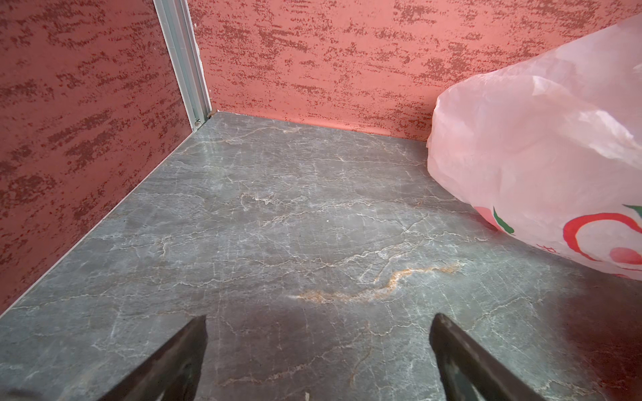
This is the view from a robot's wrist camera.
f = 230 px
(1) For the gripper to line up with the bag at pixel x=538, y=173, what vertical move in the end effector's frame is needed? Tell me briefly.
Solution: Estimate: 0.019 m up.
(2) Teleop check — nudging the hand 0.09 m forward, would it still be short of the bag at pixel x=538, y=173? Answer yes or no.
Solution: yes
(3) distance left right from fingers to the bag at pixel x=538, y=173? Tell me briefly.
Solution: From here, 0.193 m to the right.
